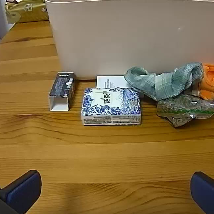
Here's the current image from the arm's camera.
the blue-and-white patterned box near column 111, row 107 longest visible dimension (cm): 6.5
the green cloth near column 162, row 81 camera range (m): 0.262
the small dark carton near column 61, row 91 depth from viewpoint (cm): 29.2
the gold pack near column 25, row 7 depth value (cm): 52.3
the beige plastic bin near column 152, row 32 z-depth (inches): 11.1
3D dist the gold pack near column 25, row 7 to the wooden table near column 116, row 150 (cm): 45.5
